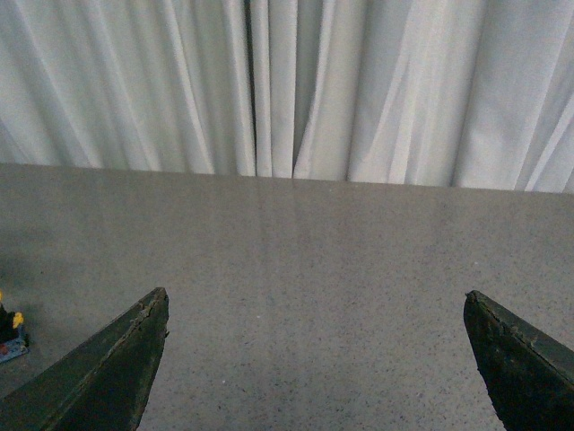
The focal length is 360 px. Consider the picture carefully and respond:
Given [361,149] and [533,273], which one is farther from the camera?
[361,149]

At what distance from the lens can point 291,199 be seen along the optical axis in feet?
1.961

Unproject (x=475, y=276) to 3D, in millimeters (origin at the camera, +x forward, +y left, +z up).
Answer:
(421, -224, -67)

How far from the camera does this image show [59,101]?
0.666 metres

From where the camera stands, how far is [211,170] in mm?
707

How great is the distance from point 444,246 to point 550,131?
24.0cm

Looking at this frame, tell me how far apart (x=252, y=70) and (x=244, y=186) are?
196 mm

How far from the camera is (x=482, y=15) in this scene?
476 millimetres

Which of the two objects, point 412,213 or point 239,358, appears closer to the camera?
point 239,358

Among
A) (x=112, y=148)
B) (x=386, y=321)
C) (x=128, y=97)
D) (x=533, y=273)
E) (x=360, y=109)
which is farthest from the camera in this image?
(x=112, y=148)

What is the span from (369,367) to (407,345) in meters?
0.048

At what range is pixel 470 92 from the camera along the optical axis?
1.743 ft

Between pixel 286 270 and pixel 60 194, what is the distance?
471mm

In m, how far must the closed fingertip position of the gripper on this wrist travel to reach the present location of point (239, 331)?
0.280

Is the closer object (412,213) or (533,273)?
(533,273)

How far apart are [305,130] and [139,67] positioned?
32.1 cm

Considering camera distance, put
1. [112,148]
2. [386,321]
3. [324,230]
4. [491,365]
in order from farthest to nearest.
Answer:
[112,148] → [324,230] → [386,321] → [491,365]

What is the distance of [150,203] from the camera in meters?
0.605

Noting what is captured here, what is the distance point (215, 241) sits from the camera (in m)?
0.500

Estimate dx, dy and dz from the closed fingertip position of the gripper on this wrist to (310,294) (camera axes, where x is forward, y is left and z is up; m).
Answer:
(0.304, -0.019, -0.061)

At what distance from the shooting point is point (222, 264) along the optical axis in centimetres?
45.8

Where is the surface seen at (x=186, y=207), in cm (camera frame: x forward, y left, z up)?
(58.7, 16.5, 2.0)

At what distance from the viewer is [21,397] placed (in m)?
0.061

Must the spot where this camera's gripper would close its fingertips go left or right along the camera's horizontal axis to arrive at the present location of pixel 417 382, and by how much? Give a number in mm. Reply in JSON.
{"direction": "right", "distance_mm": 105}

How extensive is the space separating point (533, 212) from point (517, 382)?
55.8cm

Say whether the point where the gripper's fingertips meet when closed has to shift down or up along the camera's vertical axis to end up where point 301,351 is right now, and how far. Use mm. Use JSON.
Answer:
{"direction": "down", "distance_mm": 102}

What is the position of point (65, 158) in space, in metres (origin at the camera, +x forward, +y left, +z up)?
(0.761, 0.476, 0.132)
